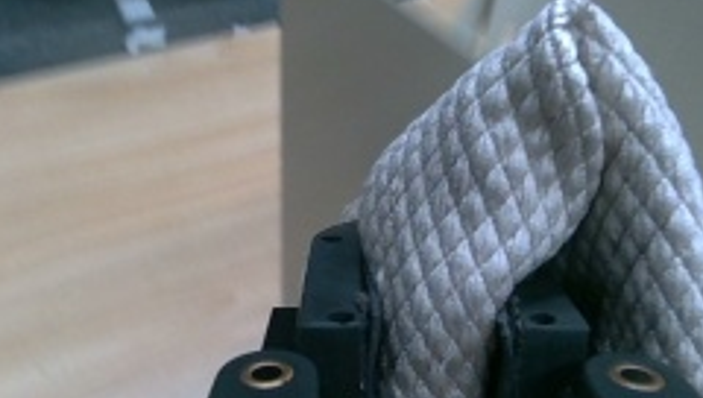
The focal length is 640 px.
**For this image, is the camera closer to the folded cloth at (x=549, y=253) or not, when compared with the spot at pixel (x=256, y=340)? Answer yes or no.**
yes

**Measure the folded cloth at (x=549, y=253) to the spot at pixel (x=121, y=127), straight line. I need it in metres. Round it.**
0.28 m

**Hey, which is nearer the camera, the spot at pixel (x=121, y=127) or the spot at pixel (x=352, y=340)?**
the spot at pixel (x=352, y=340)

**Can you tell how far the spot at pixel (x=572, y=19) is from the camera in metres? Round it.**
0.08 m

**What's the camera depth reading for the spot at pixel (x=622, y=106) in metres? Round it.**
0.08 m

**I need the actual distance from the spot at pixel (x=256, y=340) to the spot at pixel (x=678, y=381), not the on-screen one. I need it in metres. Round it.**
0.20 m

